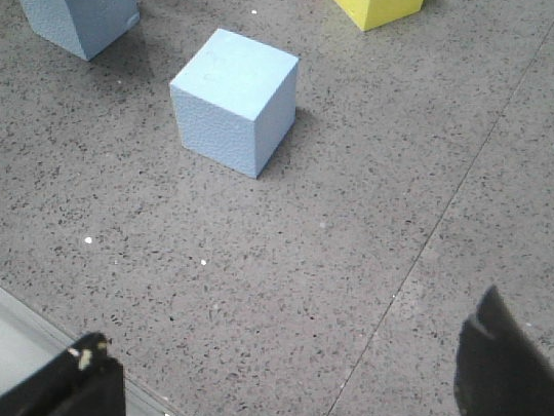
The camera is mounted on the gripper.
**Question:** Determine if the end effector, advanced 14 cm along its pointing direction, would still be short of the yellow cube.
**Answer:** Yes.

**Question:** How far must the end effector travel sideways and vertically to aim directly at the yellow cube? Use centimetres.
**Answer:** 7.2 right; 9.0 up

